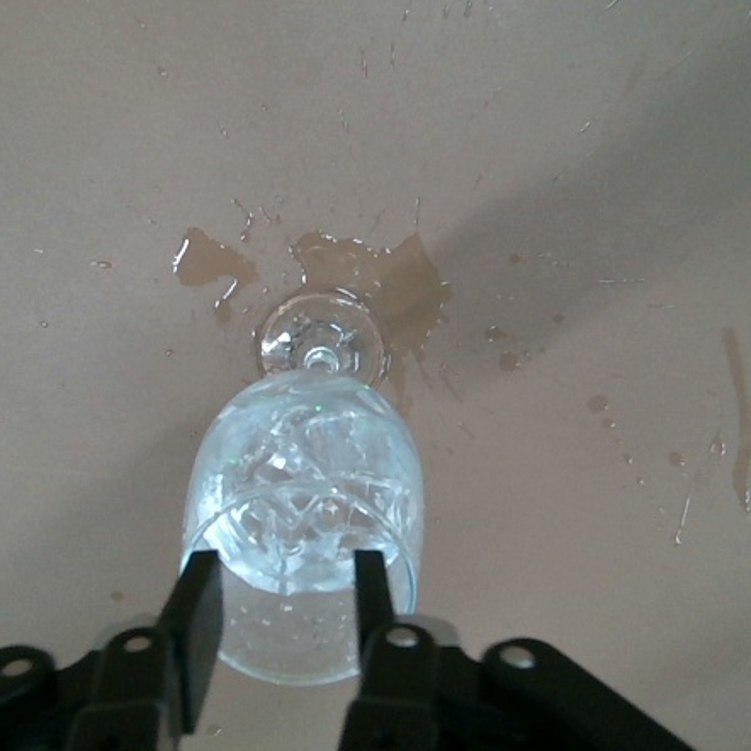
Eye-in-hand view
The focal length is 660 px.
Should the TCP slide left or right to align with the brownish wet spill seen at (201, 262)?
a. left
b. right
a.
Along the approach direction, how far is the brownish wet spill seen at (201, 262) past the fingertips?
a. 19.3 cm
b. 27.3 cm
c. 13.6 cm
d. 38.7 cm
a.
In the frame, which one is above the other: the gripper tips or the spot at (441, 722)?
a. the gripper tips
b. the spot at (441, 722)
a.
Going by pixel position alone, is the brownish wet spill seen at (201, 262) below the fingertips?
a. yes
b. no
b.
